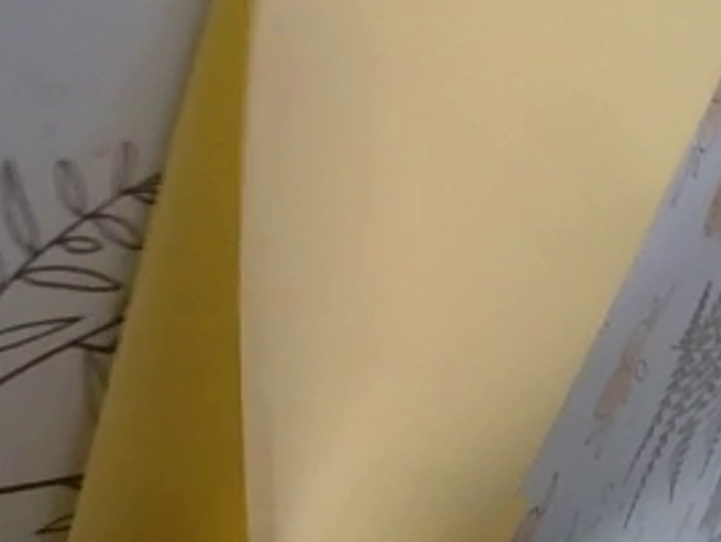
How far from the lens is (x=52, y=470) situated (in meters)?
0.076

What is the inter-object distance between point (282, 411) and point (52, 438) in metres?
0.031

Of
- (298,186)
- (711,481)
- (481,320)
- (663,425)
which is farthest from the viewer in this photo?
(711,481)

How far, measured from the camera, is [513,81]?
0.367 feet

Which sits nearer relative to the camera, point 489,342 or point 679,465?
point 489,342

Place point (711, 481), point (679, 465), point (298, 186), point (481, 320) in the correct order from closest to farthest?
point (298, 186), point (481, 320), point (679, 465), point (711, 481)

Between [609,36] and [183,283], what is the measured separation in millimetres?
70

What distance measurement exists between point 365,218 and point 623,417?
0.129m

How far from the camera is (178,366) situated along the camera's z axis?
0.275 feet

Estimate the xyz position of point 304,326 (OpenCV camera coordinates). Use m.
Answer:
(-0.005, 0.005, 0.099)

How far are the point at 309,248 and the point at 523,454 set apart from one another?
8.7 cm

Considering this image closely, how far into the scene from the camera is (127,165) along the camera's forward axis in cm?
6.9

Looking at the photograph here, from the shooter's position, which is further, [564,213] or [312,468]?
[564,213]

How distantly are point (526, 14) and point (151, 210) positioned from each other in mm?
52

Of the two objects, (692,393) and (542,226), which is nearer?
(542,226)

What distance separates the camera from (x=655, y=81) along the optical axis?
0.483ft

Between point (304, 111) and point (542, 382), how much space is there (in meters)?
0.089

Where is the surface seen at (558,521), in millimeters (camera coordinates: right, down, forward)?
(37, 47, 206)

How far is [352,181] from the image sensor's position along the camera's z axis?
9.4 centimetres

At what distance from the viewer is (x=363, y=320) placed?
0.353 feet

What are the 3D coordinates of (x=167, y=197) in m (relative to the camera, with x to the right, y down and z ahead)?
(-0.014, -0.005, 0.074)

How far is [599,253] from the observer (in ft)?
0.519

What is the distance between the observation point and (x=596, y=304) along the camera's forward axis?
0.549 ft
